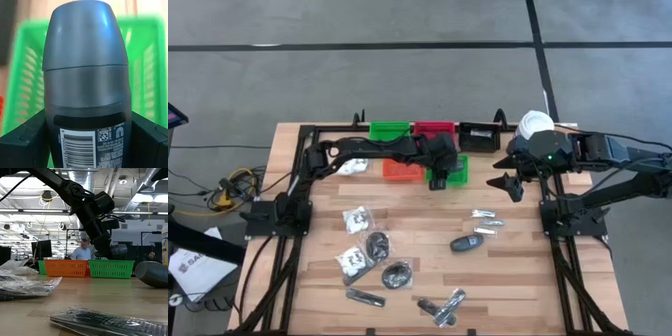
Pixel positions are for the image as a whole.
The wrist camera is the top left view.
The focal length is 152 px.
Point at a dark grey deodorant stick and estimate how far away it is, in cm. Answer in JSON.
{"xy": [86, 70], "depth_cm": 6.3}
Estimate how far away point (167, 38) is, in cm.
15.5
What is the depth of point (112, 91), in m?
0.07
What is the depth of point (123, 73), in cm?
6.9
